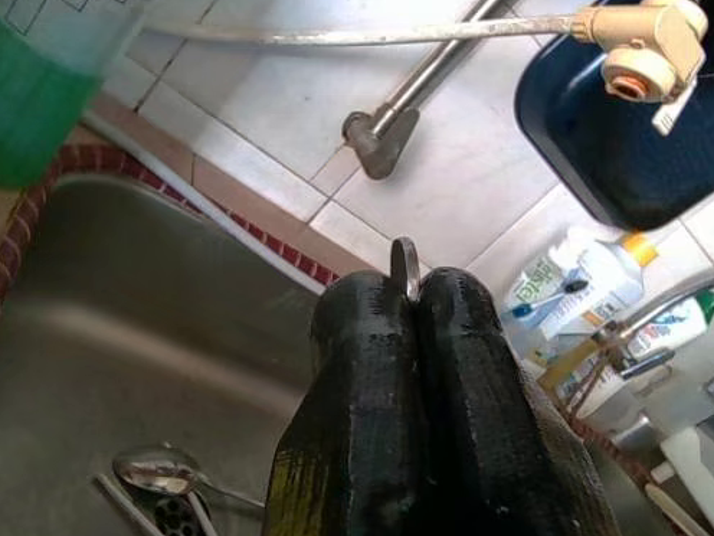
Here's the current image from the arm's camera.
Operator: Give me the depth of the spoon near (159, 471).
Robot: About 0.443 m.
Operator: Judging from the image, how far is the spoon near (159, 471) from the spot at (490, 193)?
Robot: About 0.405 m, straight-line.
Operator: How far is the spot at (169, 105) from where the picture was taken?
Robot: About 0.477 m from the camera.
Operator: In terms of distance to the camera, which is greater: the spot at (144, 386) or the spot at (65, 185)?
Robot: The farther one is the spot at (144, 386).
Operator: From this vantage point, how far off is the spot at (59, 55)?
Robot: Estimated at 0.266 m.
Operator: Who is nearer to the camera, the spot at (203, 405) or the spot at (490, 193)?
Robot: I'd say the spot at (203, 405).
Operator: If I'm looking through this camera, how far away is the spot at (95, 317)?
Robot: 0.474 m, roughly.
Operator: Length of the straight line joining the spot at (95, 317) and the spot at (144, 386)?
Robot: My estimate is 0.069 m.
